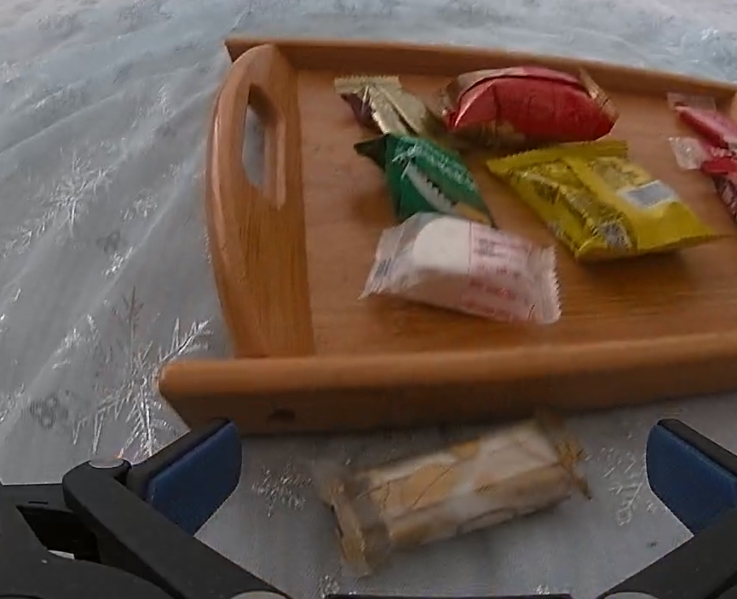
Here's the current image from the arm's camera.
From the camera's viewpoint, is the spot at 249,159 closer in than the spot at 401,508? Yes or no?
No.
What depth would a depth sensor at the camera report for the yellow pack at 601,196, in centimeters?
24.3 cm.
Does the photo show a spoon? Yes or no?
No.
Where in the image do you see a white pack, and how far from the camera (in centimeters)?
460,266, 20.0 cm
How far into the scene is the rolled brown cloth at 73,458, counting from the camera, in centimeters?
No rolled brown cloth in this image.
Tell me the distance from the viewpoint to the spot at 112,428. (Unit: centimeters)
17.0 cm.
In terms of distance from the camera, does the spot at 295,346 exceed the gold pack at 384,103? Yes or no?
No.
